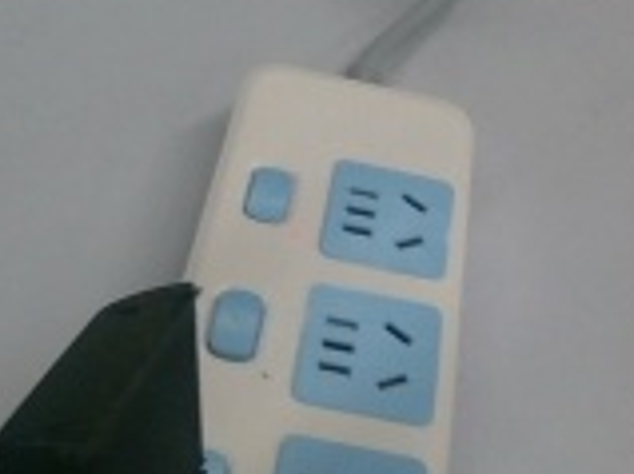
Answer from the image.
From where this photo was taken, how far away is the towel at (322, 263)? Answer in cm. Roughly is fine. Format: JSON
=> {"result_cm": null}
